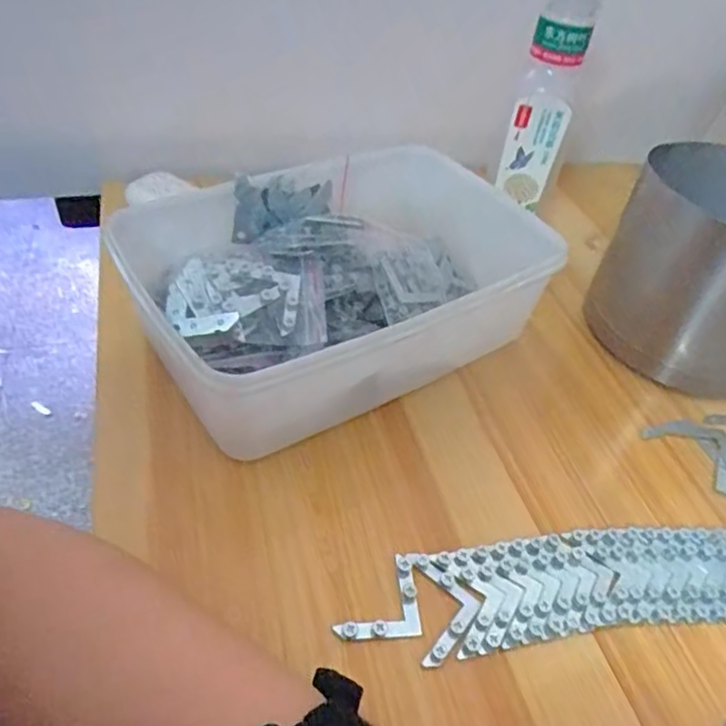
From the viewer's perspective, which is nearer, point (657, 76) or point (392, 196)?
point (392, 196)

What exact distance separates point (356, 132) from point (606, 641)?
455 mm

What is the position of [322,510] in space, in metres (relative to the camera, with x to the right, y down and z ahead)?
(-0.022, 0.081, 0.344)

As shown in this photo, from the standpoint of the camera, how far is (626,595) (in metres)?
0.322

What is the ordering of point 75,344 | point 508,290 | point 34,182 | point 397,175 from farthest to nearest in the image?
1. point 75,344
2. point 34,182
3. point 397,175
4. point 508,290

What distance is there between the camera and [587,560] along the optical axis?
13.31 inches

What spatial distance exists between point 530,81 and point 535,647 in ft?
1.341

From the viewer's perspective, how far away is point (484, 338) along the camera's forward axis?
42.3 centimetres

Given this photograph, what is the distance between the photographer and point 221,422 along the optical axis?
330 mm

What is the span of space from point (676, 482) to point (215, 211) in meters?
0.394

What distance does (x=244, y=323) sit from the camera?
381 millimetres

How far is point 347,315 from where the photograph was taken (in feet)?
1.334

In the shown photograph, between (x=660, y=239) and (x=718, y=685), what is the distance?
27.8 centimetres

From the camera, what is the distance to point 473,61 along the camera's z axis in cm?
56.1

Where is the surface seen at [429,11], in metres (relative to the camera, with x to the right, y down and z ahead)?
(0.047, -0.246, 0.437)

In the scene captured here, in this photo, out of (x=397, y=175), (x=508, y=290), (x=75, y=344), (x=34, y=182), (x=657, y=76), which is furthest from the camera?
(x=75, y=344)

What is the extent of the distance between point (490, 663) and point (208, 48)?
0.329 m

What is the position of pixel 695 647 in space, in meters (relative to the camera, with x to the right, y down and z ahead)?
(0.164, 0.141, 0.309)

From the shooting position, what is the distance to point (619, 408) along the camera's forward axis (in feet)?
1.601

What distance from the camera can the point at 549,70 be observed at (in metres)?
0.481

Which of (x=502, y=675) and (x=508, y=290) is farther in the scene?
(x=508, y=290)

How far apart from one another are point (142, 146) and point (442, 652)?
0.430 meters

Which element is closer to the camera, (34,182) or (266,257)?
(266,257)
